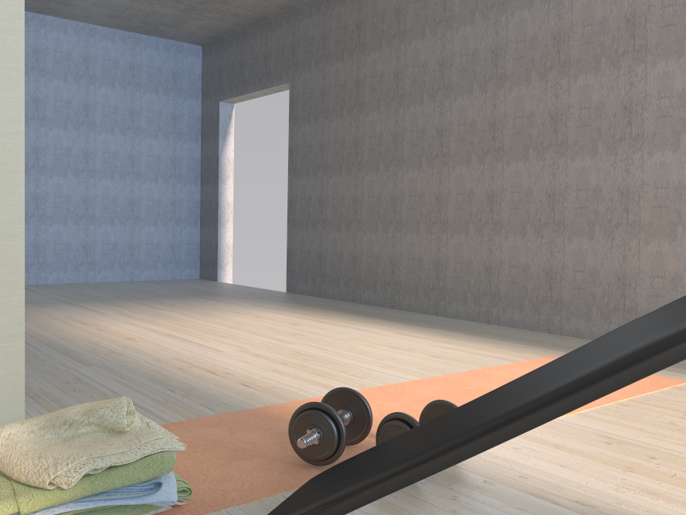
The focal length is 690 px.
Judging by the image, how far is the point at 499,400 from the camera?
1182mm

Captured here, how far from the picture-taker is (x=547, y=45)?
4375mm

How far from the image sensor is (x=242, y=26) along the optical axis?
732 centimetres

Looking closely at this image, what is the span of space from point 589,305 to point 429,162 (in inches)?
66.6

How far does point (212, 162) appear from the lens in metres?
7.99

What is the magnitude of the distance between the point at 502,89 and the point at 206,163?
4374mm

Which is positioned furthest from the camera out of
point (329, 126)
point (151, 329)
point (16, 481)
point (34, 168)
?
point (34, 168)

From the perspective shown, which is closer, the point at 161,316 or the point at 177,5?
the point at 161,316

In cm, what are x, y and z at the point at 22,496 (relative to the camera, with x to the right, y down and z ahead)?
(-63, 47, 137)

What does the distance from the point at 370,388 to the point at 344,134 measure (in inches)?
142

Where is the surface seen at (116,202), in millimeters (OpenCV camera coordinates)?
(-2506, -603, 7623)

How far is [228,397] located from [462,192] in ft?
9.37

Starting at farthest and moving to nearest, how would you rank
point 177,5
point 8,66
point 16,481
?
point 177,5 → point 8,66 → point 16,481

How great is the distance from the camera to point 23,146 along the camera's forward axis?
2.14 meters

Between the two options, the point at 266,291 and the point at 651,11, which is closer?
the point at 651,11

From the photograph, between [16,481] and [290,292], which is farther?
[290,292]

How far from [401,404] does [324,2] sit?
468 cm

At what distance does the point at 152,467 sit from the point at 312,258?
4.95m

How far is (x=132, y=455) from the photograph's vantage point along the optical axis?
1509 millimetres

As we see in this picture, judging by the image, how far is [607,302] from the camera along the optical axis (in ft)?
13.3

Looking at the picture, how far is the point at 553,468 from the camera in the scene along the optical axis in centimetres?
190

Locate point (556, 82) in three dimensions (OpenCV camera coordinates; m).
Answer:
(1.36, -1.11, 4.32)

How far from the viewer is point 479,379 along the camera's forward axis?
301 cm
